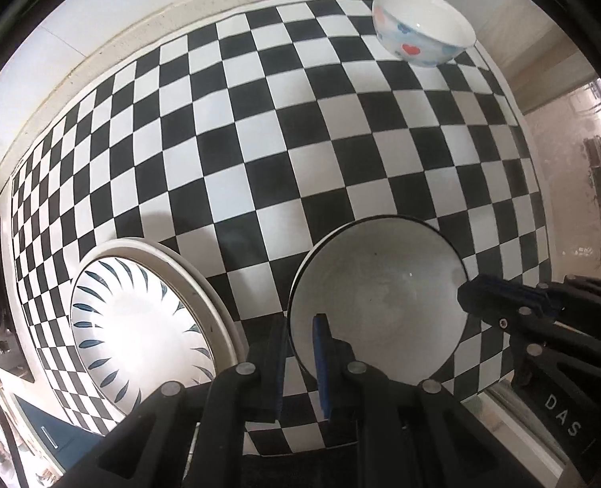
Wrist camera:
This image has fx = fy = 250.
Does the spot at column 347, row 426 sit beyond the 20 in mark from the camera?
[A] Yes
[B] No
[B] No
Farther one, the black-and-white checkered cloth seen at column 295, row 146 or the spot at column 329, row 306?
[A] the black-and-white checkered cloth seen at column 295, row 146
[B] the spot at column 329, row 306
[A] the black-and-white checkered cloth seen at column 295, row 146
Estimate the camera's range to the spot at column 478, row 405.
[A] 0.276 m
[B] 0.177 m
[B] 0.177 m
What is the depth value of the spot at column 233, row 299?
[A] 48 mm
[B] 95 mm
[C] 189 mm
[C] 189 mm
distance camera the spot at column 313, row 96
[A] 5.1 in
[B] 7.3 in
[B] 7.3 in
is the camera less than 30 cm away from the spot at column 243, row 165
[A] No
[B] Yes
[B] Yes
